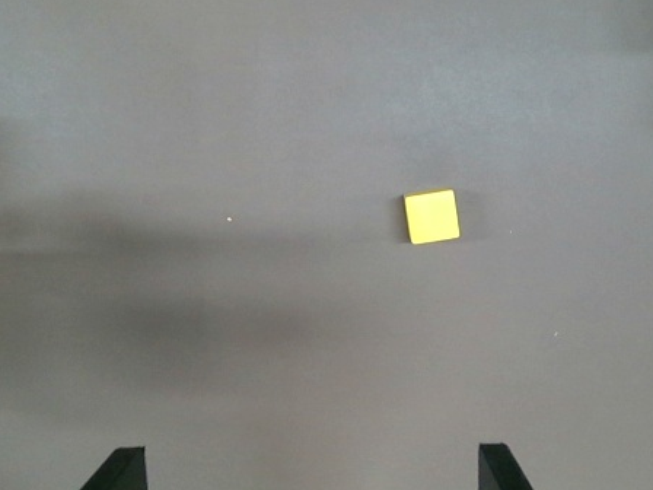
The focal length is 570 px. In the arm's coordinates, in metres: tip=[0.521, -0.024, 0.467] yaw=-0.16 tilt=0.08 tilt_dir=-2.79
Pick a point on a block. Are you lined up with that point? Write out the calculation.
Block: pixel (433, 218)
Spot straight below the gripper: (365, 238)
Error right in the picture ≈ 0.071 m
Error up in the picture ≈ 0.027 m
Picture right, in the arm's axes = (cos(yaw), sin(yaw)) = (cos(-0.16), sin(-0.16)) = (0.987, -0.159)
Picture up, in the arm's axes = (-sin(yaw), cos(yaw)) = (0.159, 0.987)
Move = error right · picture right + error up · picture up = 0.071 · (0.987, -0.159) + 0.027 · (0.159, 0.987) = (0.074, 0.015) m
Target = tip + move = (0.521, -0.024) + (0.074, 0.015) = (0.595, -0.009) m
Length of the move = √(0.074² + 0.015²) = 0.076 m
Lined up (within 0.02 m)? 0.076 ≥ 0.02, so no
